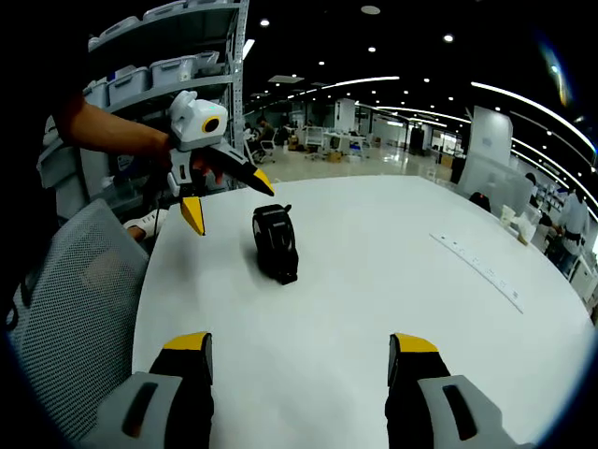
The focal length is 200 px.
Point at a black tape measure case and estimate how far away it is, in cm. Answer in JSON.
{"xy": [273, 226], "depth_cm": 24.9}
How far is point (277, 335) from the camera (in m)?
0.199
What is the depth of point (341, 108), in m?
4.731
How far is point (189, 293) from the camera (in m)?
0.239
